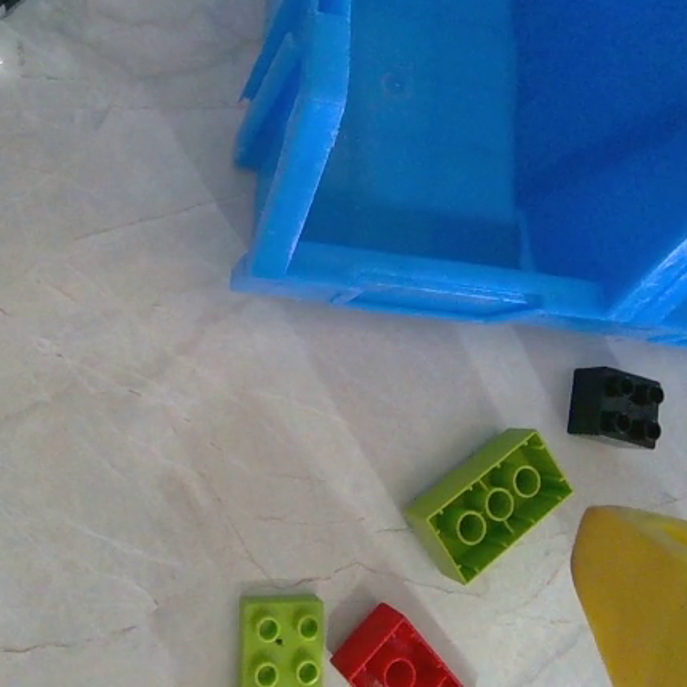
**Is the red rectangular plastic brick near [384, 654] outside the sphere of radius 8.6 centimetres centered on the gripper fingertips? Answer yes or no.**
Yes

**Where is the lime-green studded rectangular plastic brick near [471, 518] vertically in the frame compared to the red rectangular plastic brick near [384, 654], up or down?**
up

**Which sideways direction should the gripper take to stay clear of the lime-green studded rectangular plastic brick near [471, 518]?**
left

